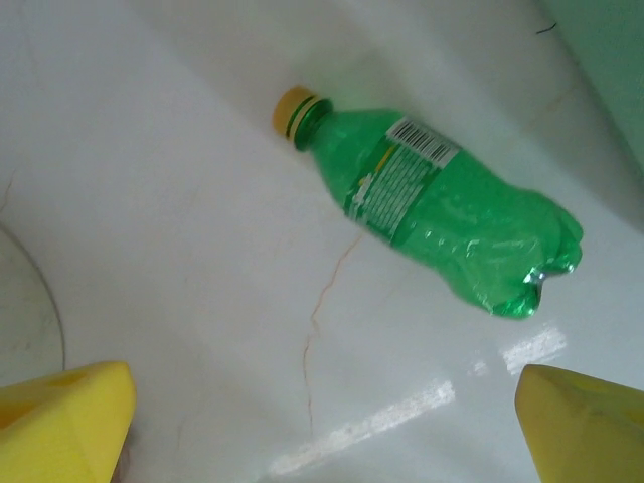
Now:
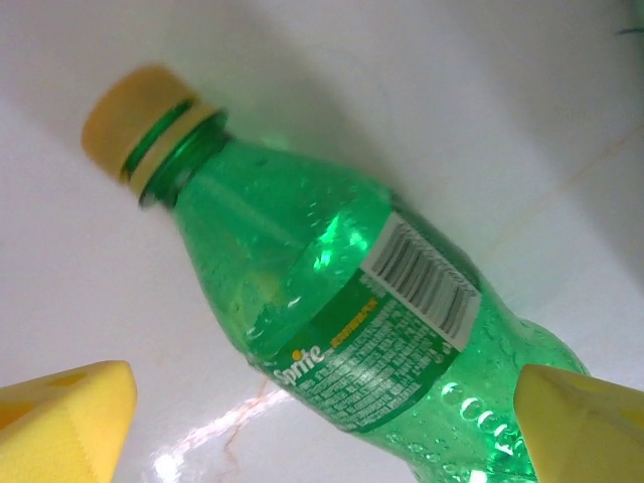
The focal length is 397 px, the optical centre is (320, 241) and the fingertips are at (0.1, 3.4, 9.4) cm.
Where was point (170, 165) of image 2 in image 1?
[303, 123]
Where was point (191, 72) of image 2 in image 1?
[310, 83]
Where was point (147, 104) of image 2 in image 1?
[294, 100]
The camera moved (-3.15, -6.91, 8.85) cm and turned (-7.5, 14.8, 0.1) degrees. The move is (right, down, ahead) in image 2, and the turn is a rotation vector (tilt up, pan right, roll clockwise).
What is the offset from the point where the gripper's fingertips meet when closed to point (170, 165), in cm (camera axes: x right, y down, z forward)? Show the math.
In image 1: (303, 123)
Lens distortion: small
With the camera's turn undone = (303, 123) rotated by (7.5, -14.8, -0.1) degrees = (193, 56)
Shift in y = 56 − 165 = -109 px
Pixels from centre = 56 − 241 = -185 px
Depth = (focal length × move down − pixels from centre × move ahead) ÷ shift = (397 × (-6.91) − (-185) × 8.85) ÷ (-109) = (-2743.27 − (-1637.25)) ÷ (-109) = -1106.02 ÷ (-109) = 10.1 cm
Right of the camera = (x − centre x) × depth ÷ focal length = (170 − 320) × 10.1 ÷ 397 = -3.8 cm
Down from the camera = (y − centre y) × depth ÷ focal length = (165 − 241) × 10.1 ÷ 397 = -1.9 cm
From the fingertips = (right, down, depth) − fingertips = (-3.8, -1.9, 10.1) − (0.1, 3.4, 9.4) = (-3.9, -5.3, 0.7) cm
If I closed now, would that point be between the fingertips? no
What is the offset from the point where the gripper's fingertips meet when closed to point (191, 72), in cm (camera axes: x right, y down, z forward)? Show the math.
In image 1: (310, 83)
Lens distortion: small
With the camera's turn undone = (310, 83) rotated by (7.5, -14.8, -0.1) degrees = (200, 10)
Shift in y = 10 − 72 = -62 px
Pixels from centre = 10 − 241 = -231 px
Depth = (focal length × move down − pixels from centre × move ahead) ÷ shift = (397 × (-6.91) − (-231) × 8.85) ÷ (-62) = (-2743.27 − (-2044.35)) ÷ (-62) = -698.92 ÷ (-62) = 11.3 cm
Right of the camera = (x − centre x) × depth ÷ focal length = (191 − 320) × 11.3 ÷ 397 = -3.7 cm
Down from the camera = (y − centre y) × depth ÷ focal length = (72 − 241) × 11.3 ÷ 397 = -4.8 cm
From the fingertips = (right, down, depth) − fingertips = (-3.7, -4.8, 11.3) − (0.1, 3.4, 9.4) = (-3.8, -8.2, 1.9) cm
If I closed now, would that point be between the fingertips? no
